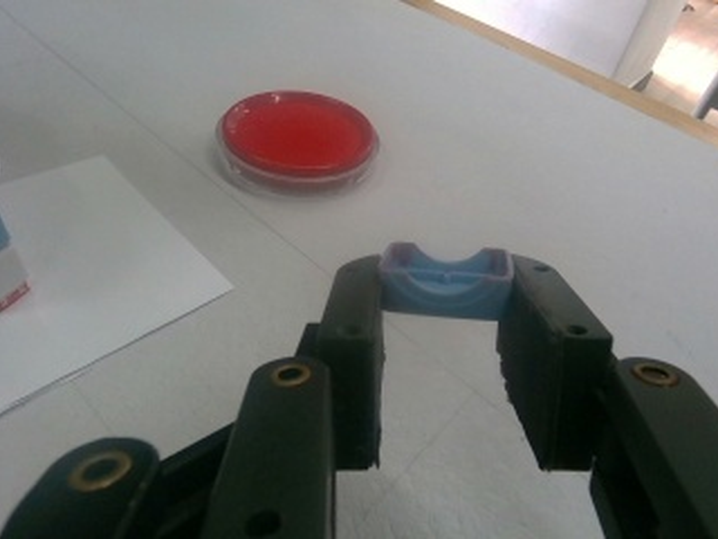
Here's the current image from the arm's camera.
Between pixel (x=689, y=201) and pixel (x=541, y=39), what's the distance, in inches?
Estimated: 60.2 inches.
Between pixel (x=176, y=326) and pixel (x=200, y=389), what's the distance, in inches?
Estimated: 1.1 inches.
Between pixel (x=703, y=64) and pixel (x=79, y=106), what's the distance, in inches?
Estimated: 119.1 inches.
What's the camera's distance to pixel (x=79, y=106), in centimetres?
It's roughly 26.3 centimetres from the lens.
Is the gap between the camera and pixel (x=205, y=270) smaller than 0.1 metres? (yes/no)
No.
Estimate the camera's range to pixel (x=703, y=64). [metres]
It's about 2.373 metres away.
